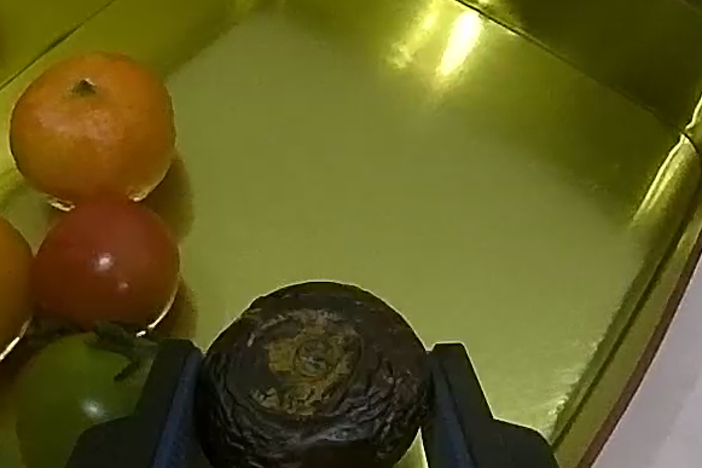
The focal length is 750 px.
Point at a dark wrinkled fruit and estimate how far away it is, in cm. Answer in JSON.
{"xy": [311, 404], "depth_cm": 10.0}
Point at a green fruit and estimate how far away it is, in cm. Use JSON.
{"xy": [70, 404], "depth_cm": 12.5}
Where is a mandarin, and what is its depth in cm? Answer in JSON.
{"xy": [91, 126], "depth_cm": 16.0}
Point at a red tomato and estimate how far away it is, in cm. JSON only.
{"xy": [106, 261], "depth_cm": 14.6}
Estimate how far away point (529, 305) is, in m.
0.166
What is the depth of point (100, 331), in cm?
13.7
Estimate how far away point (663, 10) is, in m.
0.171
